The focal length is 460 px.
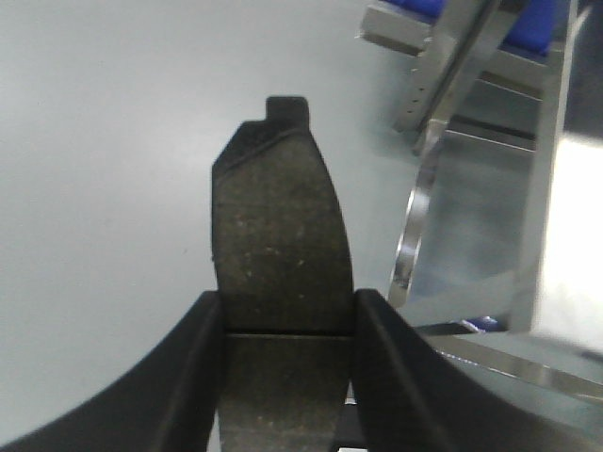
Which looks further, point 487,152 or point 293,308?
point 487,152

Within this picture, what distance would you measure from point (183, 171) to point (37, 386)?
56.0 cm

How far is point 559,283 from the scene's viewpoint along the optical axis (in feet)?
1.041

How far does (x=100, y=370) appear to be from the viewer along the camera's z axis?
100.9cm

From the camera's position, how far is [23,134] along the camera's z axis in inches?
45.79

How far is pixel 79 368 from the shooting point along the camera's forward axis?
39.77 inches

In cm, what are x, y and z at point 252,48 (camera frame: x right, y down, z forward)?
(-10.0, -41.0, 122.2)

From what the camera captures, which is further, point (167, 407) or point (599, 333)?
point (599, 333)

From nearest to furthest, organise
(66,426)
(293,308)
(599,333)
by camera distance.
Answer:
1. (66,426)
2. (293,308)
3. (599,333)

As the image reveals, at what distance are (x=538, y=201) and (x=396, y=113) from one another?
0.857 metres

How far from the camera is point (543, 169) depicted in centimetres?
34.4

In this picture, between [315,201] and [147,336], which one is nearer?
[315,201]

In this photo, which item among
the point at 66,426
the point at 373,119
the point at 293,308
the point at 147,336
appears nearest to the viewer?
the point at 66,426

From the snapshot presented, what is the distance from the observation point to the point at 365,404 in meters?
0.118

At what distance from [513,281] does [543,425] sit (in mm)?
311

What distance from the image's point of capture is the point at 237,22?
48.96 inches

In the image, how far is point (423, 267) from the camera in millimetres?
1069

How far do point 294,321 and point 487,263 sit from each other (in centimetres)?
104.4

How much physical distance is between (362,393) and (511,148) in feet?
3.764

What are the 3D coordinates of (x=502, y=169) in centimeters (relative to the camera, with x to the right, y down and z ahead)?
(50.8, -8.5, 112.3)

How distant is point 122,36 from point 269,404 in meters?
1.297

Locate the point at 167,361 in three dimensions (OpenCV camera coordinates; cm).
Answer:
(-2.5, 3.2, 9.6)

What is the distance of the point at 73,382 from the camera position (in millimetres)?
1003
